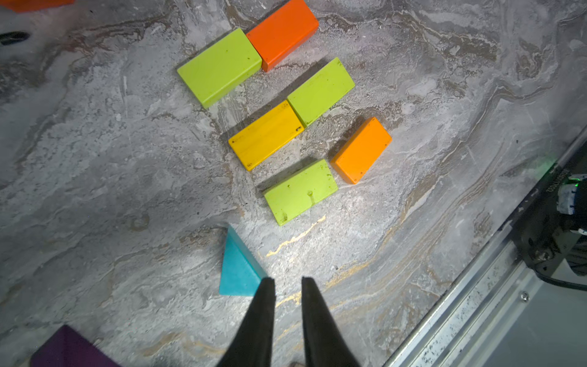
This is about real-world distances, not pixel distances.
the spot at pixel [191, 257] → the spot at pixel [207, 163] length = 74 millimetres
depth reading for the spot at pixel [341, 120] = 199 millimetres
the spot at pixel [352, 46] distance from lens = 200 millimetres
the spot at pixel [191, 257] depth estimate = 168 millimetres
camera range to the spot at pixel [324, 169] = 179 millimetres
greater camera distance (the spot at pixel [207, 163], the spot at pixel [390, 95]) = the spot at pixel [390, 95]
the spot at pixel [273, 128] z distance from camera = 171 millimetres
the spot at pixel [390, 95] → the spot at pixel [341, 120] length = 60 millimetres
